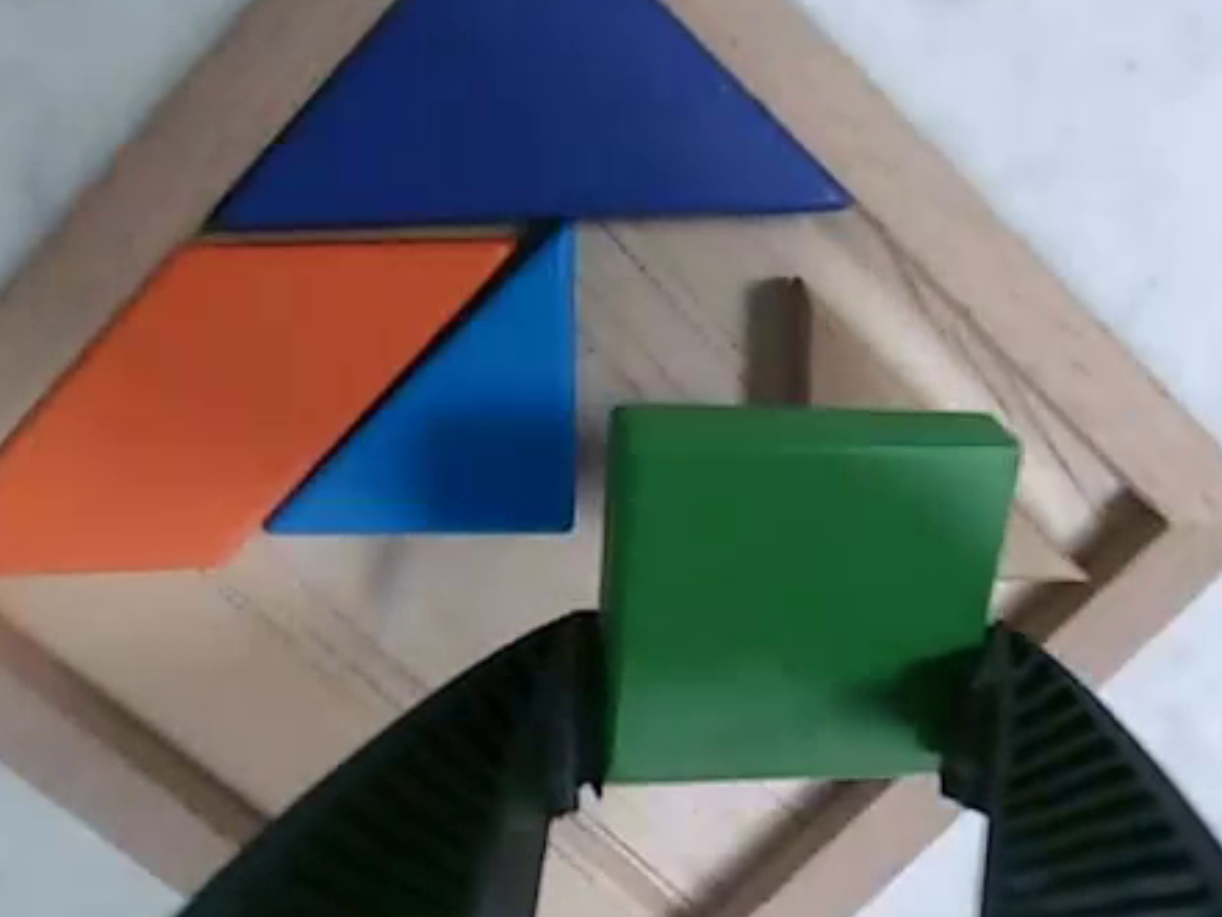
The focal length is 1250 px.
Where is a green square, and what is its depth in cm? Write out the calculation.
Location: (804, 580)
Edge pixels: (603, 592), (988, 610)
Span in pixels = √((988 - 603)² + (610 - 592)²) = 385 px
Real span ≈ 3.8 cm
Distance from the camera = focal length · real span / span in pixels = 1250 · 3.8 / 385 = 12.3 cm
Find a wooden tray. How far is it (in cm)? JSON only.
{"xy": [1137, 497], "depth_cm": 15.4}
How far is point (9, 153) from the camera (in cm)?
13.3
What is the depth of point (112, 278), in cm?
13.6
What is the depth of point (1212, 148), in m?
0.144
